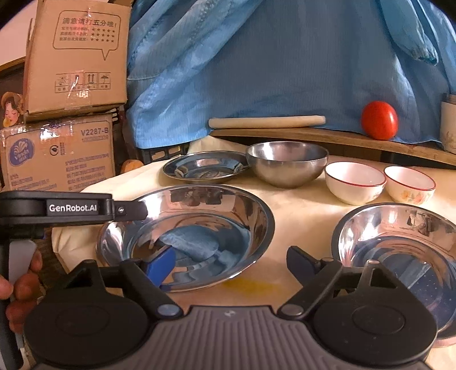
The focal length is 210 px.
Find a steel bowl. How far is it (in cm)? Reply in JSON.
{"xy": [285, 162], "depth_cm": 25.6}
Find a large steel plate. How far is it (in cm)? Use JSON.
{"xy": [199, 225], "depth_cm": 20.0}
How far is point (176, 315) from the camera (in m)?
0.054
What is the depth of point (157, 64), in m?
0.261
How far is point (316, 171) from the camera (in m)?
0.260
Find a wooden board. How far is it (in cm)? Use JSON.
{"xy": [313, 137], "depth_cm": 33.2}
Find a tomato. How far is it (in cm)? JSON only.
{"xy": [379, 119], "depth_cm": 26.2}
